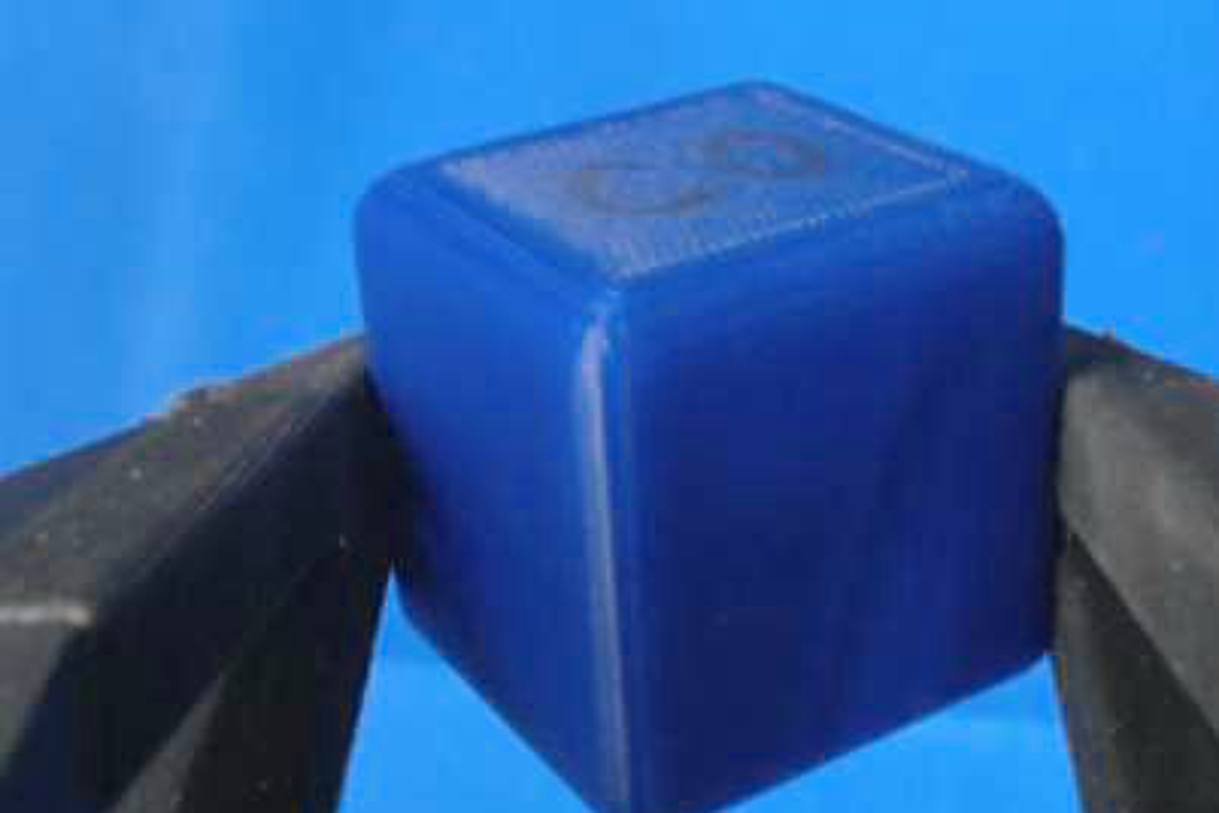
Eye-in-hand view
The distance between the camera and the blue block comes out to 5 inches.
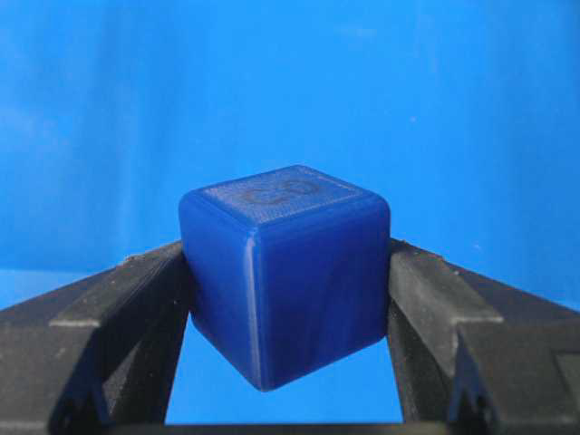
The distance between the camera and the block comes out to 5 inches.
